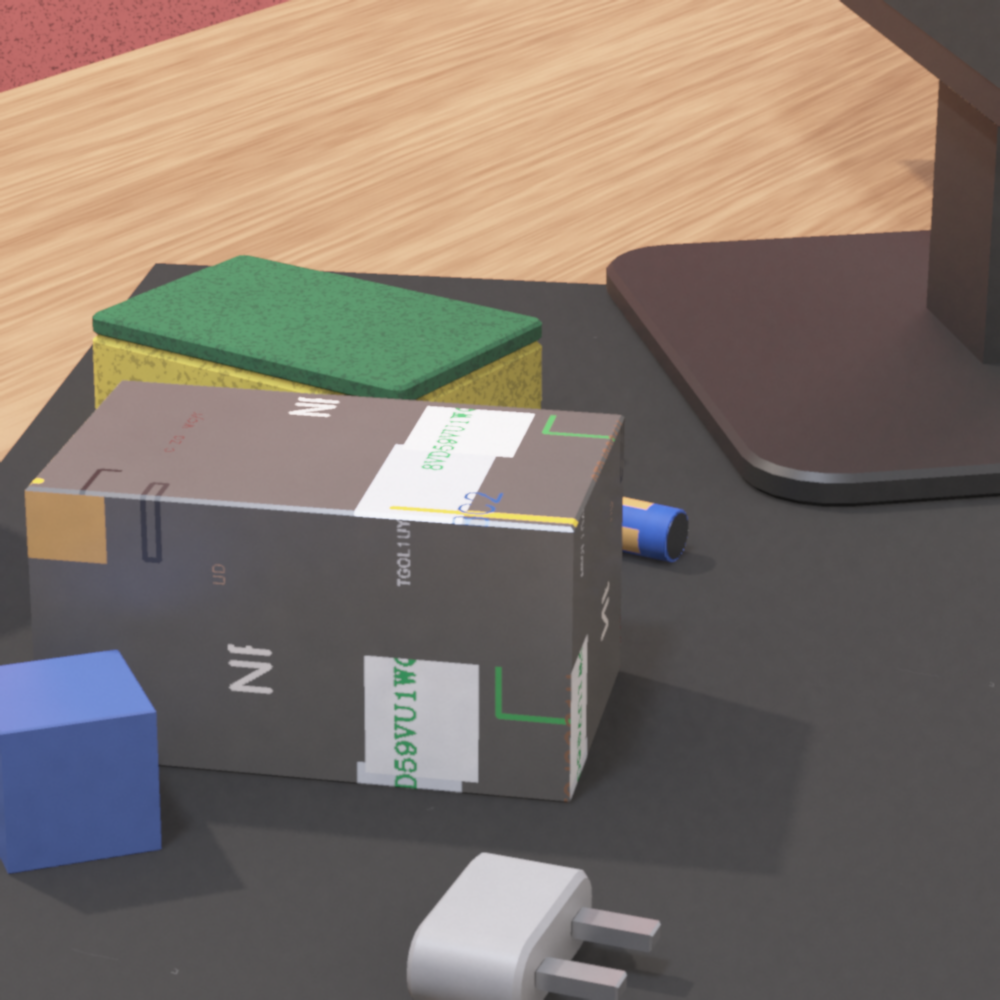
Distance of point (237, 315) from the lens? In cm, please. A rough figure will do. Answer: Approx. 95 centimetres
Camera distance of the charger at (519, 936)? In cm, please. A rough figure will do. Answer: Approx. 66 centimetres
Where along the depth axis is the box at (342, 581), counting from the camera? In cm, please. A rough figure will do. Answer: Approx. 74 centimetres
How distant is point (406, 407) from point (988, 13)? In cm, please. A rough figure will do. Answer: Approx. 25 centimetres
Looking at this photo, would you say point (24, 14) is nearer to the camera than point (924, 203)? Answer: No
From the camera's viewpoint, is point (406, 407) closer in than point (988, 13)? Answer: Yes
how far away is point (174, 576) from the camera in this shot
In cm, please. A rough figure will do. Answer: Approx. 75 centimetres
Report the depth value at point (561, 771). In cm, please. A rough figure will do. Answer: Approx. 75 centimetres
